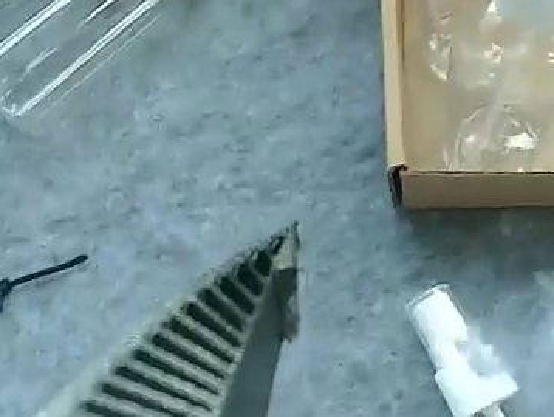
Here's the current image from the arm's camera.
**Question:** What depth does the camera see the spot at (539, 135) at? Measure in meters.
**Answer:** About 0.259 meters from the camera.

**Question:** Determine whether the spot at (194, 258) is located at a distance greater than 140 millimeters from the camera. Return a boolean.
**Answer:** True

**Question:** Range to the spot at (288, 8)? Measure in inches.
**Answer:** Roughly 11.8 inches from the viewpoint.

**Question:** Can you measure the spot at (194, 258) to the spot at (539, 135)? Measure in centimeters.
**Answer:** About 14.0 centimeters apart.

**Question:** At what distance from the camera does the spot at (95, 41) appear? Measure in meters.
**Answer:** Close to 0.313 meters.

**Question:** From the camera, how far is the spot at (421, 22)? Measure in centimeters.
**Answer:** About 28.2 centimeters.

